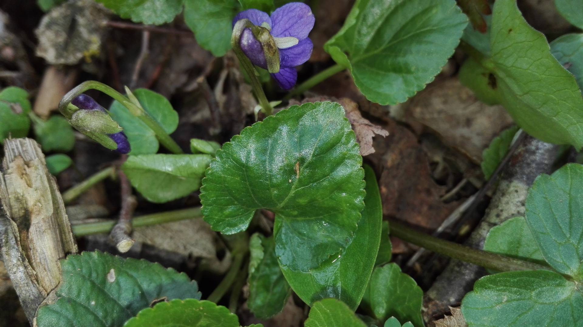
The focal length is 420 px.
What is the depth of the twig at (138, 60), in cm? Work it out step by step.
Endpoints: (148, 31), (133, 89)
True size ~ 3.0 cm
Size in the image = sqrt((148 - 133)**2 + (89 - 31)**2) = 60 px
Distance = focal length * true size / size in the image = 420 * 3.0 / 60 = 21.0 cm
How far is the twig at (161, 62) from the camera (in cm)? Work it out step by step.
Endpoints: (173, 37), (148, 87)
True size ~ 2.8 cm
Size in the image = sqrt((173 - 148)**2 + (87 - 37)**2) = 56 px
Distance = focal length * true size / size in the image = 420 * 2.8 / 56 = 21.0 cm
